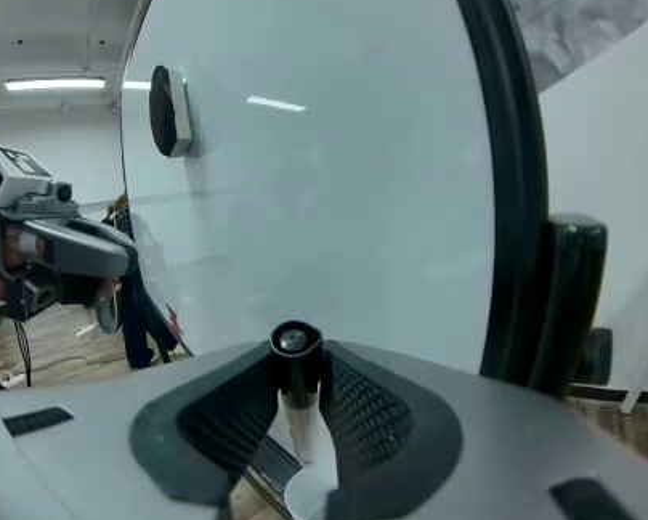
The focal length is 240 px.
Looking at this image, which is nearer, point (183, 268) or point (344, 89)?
point (344, 89)

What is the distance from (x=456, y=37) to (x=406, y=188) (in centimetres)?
7.1

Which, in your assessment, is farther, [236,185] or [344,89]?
[236,185]

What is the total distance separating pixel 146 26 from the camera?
1.111ft

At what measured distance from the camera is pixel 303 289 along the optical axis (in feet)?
0.580

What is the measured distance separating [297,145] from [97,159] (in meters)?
4.587

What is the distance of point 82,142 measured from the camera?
8.026 feet

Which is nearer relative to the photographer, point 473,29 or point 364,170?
point 473,29

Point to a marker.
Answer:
(297, 347)

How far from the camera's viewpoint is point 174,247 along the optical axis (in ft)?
1.291

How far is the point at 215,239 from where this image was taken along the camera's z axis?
0.850 feet

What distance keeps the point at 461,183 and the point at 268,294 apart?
171 mm

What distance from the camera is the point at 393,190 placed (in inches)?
4.45

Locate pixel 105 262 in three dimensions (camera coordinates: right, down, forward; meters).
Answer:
(-0.174, 0.007, 0.150)

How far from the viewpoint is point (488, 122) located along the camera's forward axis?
7.7 cm

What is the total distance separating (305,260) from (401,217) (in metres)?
0.077

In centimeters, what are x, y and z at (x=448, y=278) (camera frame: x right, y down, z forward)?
(5.7, 0.9, 10.7)

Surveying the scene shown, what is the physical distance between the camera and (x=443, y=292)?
0.362 ft
